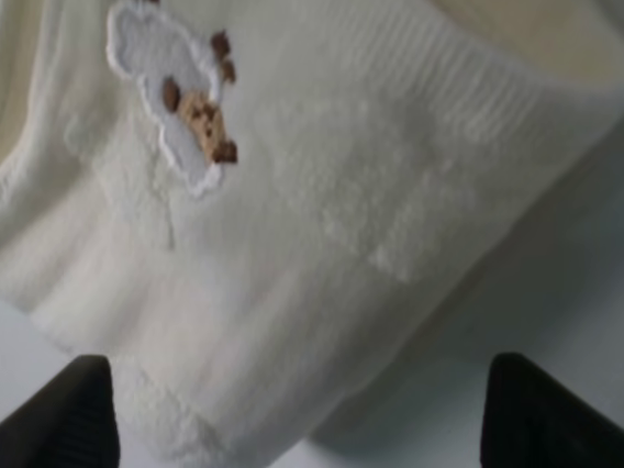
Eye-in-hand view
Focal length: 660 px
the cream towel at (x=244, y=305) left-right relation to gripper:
left
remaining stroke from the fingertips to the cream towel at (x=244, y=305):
28 millimetres
